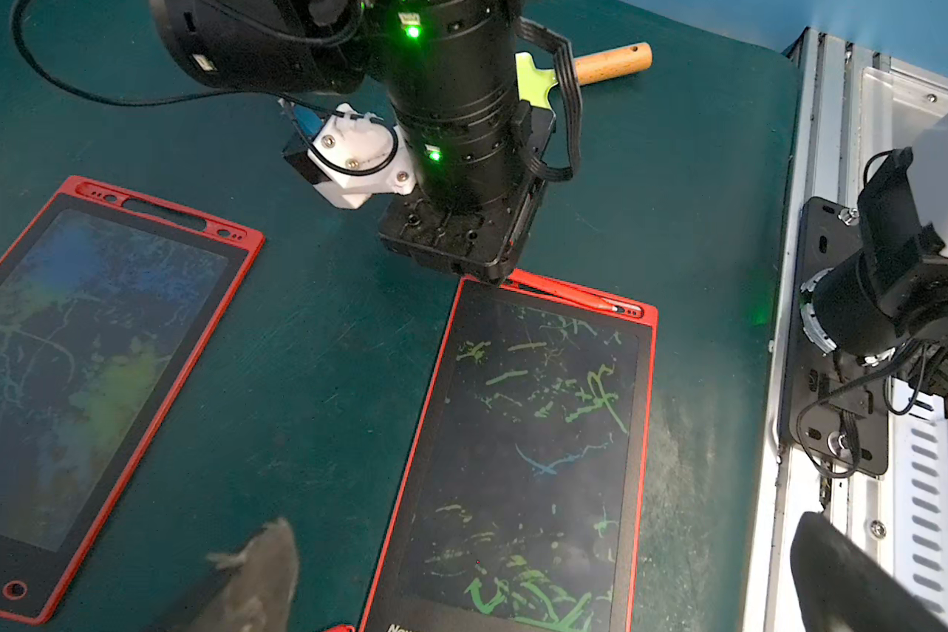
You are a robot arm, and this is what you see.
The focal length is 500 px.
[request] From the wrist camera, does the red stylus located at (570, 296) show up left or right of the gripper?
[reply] right
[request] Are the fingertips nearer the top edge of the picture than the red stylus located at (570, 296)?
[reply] no
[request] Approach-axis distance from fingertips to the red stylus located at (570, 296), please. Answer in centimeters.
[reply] 23.9
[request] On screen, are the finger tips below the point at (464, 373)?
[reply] yes
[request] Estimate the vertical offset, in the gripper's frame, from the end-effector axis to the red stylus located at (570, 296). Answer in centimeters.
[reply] 10.4 down
